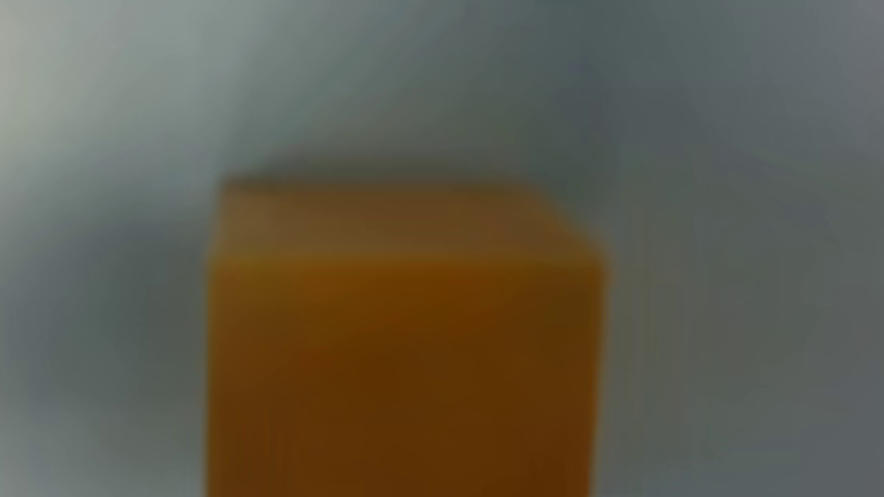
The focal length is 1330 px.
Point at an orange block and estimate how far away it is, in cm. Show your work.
Pixel: (408, 331)
Opposite edges: (211, 403), (596, 403)
Size in pixels = 596 - 211 = 385 px
True size: about 3.9 cm
Distance = focal length * true size / size in pixels = 1330 * 3.9 / 385 = 13.5 cm
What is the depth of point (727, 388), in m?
0.175
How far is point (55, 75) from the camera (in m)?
0.162
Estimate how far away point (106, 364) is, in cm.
16.9
